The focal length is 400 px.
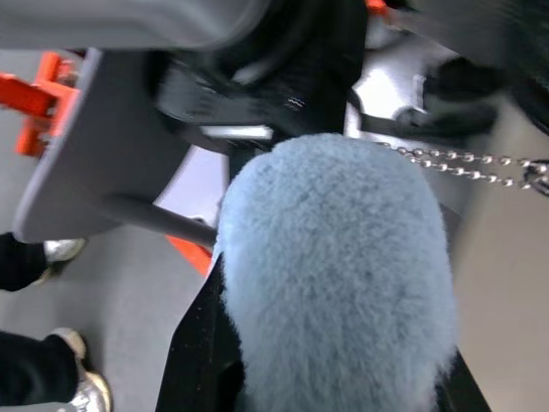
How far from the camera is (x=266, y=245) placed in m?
0.06

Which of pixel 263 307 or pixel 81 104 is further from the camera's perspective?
pixel 81 104

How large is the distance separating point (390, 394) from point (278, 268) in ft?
0.08

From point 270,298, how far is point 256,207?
15 mm

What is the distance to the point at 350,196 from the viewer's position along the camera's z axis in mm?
63

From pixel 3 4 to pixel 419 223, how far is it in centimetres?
15.6

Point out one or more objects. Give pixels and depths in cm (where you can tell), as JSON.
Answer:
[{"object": "bead chain", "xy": [465, 159]}, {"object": "fluffy blue-grey pompom", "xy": [337, 285], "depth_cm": 5.9}]

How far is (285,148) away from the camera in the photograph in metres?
0.07

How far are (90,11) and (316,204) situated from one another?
0.396 ft

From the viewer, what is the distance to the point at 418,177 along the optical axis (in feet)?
0.23

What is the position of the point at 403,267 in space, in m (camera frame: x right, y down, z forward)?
(0.019, 0.009, 0.061)

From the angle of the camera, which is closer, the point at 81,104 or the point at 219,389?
the point at 219,389

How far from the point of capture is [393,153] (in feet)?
0.23

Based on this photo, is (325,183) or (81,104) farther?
(81,104)

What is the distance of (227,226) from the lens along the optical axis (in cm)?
6.7

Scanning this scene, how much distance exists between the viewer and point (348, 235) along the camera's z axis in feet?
0.20

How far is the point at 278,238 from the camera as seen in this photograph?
6.2cm

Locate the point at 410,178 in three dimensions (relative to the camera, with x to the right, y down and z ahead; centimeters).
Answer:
(2.3, -0.5, 6.8)
